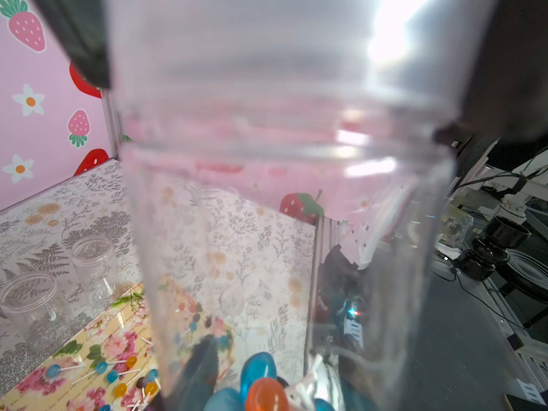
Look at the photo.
Query: what is distance of the surface at x=102, y=165 to the camera
A rough figure will do.
Result: Approximately 72 centimetres
Query: how far the surface at x=35, y=248 from the surface at x=268, y=296
A rough figure will do.
Result: Approximately 48 centimetres
Query: Work out which of the surface at x=268, y=296 and the surface at x=482, y=318 is closer to the camera.
Result: The surface at x=268, y=296
Query: Please verify whether the lens is less than 20 centimetres from the surface at x=35, y=248.
Result: No
Query: Which is farther out, the surface at x=148, y=372 or the surface at x=26, y=83?
Result: The surface at x=26, y=83
Query: How far is the surface at x=148, y=372 to the surface at x=482, y=318? A rough figure will do.
Result: Approximately 77 centimetres
Query: How long would a straight line from the surface at x=26, y=83 to the surface at x=102, y=165 be? A rough figure will do.
Result: Approximately 24 centimetres
Query: Please report the distance between the lens and the surface at x=292, y=243. A rough figure will do.
Result: Approximately 49 centimetres
